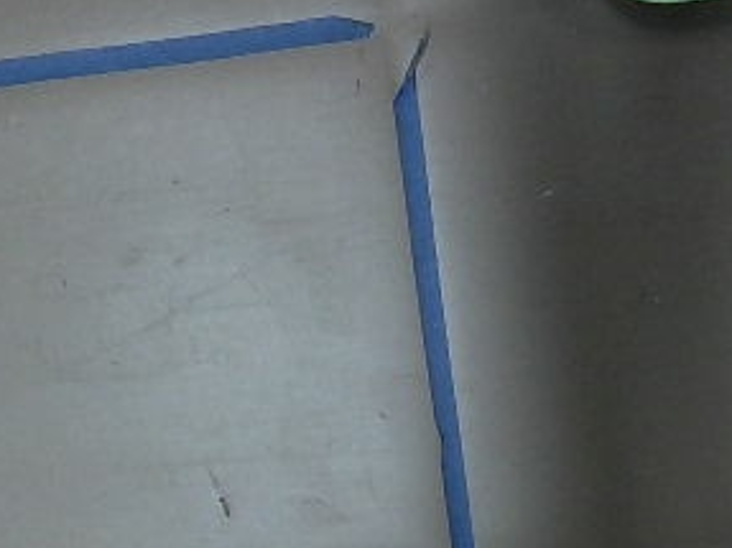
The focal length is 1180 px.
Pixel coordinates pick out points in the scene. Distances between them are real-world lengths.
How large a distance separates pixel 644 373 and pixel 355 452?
12.8 cm

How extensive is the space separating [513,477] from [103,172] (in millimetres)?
214

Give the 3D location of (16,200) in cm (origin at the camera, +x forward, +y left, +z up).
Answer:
(49.5, 14.2, 3.0)

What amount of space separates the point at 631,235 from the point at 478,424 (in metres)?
0.103

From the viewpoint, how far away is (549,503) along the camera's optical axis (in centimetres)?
50.7

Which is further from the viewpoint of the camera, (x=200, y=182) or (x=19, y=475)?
(x=19, y=475)

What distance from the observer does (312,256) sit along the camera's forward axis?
49.0 cm

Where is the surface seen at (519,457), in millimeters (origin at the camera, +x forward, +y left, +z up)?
(503, -66, -79)

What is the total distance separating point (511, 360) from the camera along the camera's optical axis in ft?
1.621

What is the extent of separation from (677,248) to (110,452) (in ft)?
0.842

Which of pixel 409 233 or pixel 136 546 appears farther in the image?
pixel 136 546

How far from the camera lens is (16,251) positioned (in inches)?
19.67

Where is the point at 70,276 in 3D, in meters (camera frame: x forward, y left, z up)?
(0.500, 0.122, -0.001)

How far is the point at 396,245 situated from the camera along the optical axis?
487 millimetres

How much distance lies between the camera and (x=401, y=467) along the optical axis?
20.02 inches

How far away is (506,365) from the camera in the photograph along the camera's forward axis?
0.495 meters

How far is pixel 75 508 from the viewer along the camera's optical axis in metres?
0.524

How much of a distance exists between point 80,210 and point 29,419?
96 mm

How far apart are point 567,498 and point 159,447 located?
7.03 inches

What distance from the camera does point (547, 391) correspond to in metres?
0.496

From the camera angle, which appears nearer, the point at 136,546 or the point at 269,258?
the point at 269,258
